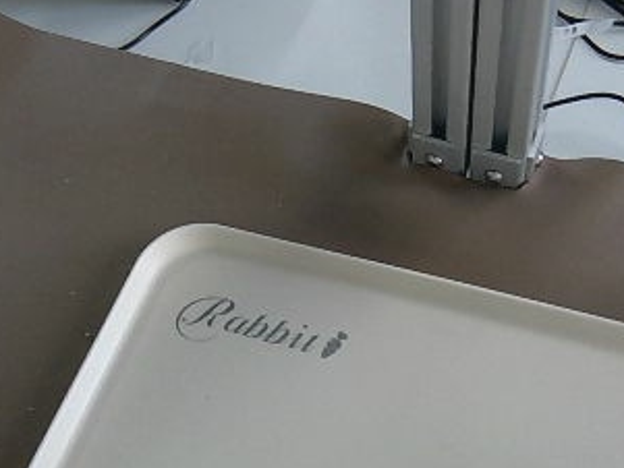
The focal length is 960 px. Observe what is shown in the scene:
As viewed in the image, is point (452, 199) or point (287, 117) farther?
point (287, 117)

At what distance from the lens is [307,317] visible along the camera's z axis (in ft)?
1.58

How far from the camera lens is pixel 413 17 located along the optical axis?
44.8 centimetres

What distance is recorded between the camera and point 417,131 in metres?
0.51

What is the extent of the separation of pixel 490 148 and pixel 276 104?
13.7 cm

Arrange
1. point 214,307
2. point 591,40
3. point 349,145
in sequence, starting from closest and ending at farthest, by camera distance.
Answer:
point 214,307 < point 349,145 < point 591,40

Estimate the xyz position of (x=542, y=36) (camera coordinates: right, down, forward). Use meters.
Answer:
(0.102, -0.087, 0.428)

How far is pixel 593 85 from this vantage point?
69.2 centimetres

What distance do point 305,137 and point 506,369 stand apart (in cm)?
18.2

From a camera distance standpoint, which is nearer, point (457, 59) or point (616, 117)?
point (457, 59)

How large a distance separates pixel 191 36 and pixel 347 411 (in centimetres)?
40.8

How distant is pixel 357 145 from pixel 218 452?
19.3 centimetres

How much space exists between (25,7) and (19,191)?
0.30m

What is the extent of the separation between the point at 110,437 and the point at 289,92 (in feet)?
0.76

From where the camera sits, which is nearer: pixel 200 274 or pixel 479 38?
pixel 479 38

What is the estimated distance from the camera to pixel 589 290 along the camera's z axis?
476 mm

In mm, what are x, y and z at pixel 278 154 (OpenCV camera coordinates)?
(-19, -45, 548)

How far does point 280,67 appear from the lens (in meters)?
0.73

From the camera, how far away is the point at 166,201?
1.763ft

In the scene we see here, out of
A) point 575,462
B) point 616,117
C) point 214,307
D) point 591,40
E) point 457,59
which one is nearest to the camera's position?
point 575,462

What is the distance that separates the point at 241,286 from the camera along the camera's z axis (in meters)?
0.50

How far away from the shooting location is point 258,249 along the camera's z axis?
1.655 feet

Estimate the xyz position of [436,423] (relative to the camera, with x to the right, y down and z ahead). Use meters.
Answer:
(0.058, 0.089, 0.443)
